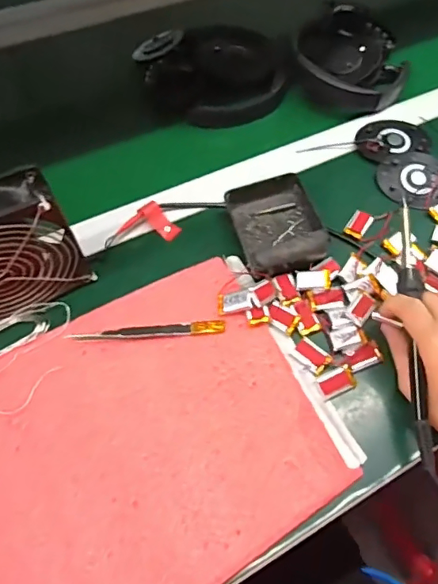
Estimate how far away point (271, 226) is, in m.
0.475
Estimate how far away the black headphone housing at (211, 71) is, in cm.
61.3
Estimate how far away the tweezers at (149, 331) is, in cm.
42.5
